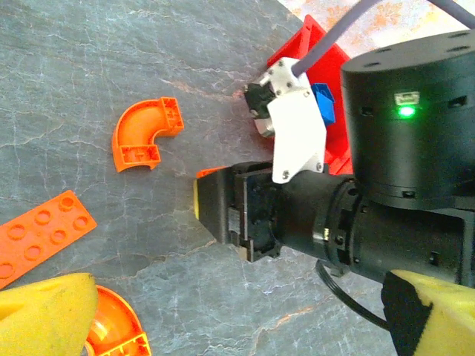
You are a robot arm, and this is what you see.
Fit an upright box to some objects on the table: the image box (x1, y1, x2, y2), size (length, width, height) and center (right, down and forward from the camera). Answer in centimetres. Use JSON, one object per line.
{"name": "orange curved toy block", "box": [112, 97, 184, 172], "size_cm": [8.6, 4.6, 1.8], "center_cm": [-8.1, -3.9, 25.4]}

